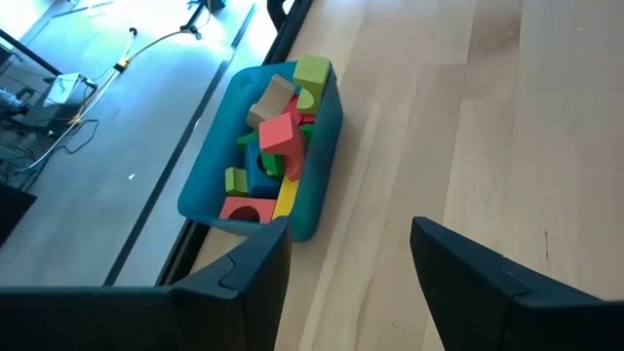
<question>how far away is the spot at (283, 142) from the camera in this shot
In inches, please.</question>
<answer>10.1</answer>
<question>how far away is the spot at (500, 274) from the camera in this shot
In inches, please.</question>
<answer>2.6</answer>
<question>how far away is the spot at (180, 259) from the camera in this shot
In inches, please.</question>
<answer>13.1</answer>
<question>how far away is the spot at (171, 65) from the camera in this shot
In inches, please.</question>
<answer>93.9</answer>
<question>how far away is the spot at (2, 86) from the camera in this shot
In inches, please.</question>
<answer>115.1</answer>
<question>how far away is the spot at (403, 170) from the camera in this shot
In inches, please.</question>
<answer>12.1</answer>
<question>How far away does the spot at (363, 310) sit from the point where this was shot? In inches, please.</question>
<answer>10.2</answer>
